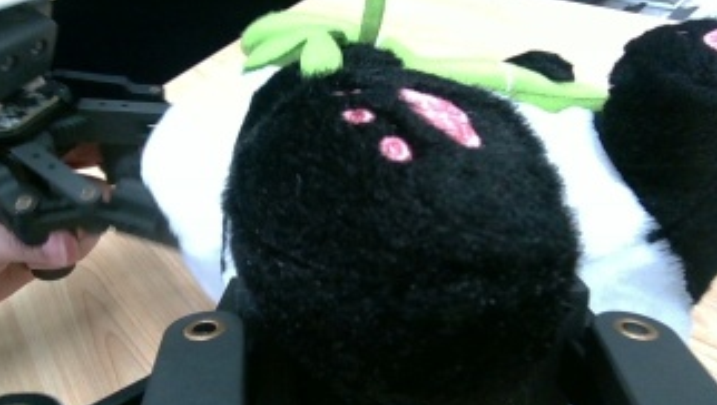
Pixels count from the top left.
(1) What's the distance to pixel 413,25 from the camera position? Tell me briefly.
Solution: Depth: 49.2 cm.
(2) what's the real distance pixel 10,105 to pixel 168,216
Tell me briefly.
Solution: 9.8 cm or so.
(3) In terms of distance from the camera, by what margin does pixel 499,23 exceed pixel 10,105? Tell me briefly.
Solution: Looks like 24.4 cm.
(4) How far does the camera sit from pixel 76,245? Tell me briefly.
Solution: It's roughly 22.0 cm from the lens.
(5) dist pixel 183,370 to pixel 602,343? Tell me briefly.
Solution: Roughly 5.8 cm.
